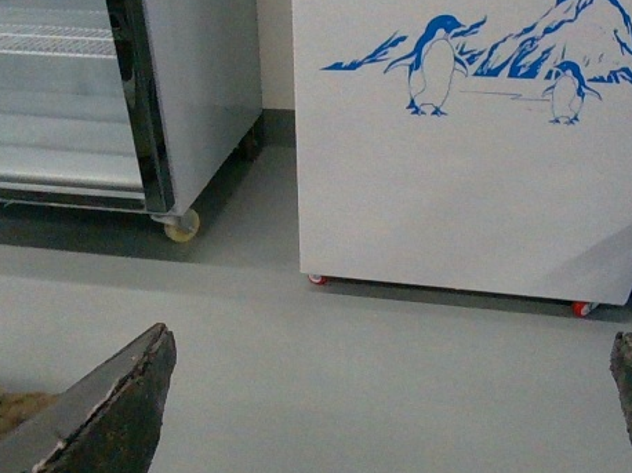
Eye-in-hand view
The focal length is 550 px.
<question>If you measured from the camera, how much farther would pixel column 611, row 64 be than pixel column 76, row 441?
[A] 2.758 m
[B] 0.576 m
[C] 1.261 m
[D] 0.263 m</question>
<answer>B</answer>
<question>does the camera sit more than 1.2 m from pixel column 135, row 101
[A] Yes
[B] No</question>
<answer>B</answer>
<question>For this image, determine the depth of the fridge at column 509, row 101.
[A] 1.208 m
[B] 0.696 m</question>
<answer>B</answer>
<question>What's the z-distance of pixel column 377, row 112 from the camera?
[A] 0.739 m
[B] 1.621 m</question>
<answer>A</answer>
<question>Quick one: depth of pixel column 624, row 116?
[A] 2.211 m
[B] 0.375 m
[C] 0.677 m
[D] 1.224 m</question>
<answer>C</answer>
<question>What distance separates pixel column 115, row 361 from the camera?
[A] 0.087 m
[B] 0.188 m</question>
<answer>A</answer>
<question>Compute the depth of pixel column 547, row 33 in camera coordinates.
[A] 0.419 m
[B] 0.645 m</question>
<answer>B</answer>
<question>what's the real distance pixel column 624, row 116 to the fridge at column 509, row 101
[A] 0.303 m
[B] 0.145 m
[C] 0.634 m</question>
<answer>B</answer>
